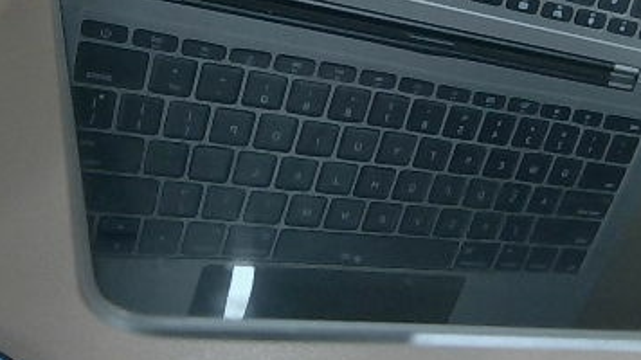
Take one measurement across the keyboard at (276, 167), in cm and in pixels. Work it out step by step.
Actual size ≈ 12.4 cm
Endpoints: (78, 133), (601, 224)
Size in pixels = sqrt((601 - 78)^2 + (224 - 133)^2) = 531 px
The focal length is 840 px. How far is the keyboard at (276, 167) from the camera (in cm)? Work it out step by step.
Distance = focal length * actual size / size in pixels = 840 * 12.4 / 531 = 19.6 cm
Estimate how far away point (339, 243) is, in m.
0.15
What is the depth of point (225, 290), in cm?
13.0
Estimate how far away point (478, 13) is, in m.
0.36
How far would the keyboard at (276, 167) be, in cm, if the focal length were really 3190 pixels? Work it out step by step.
Distance = focal length * actual size / size in pixels = 3190 * 12.4 / 531 = 74.5 cm
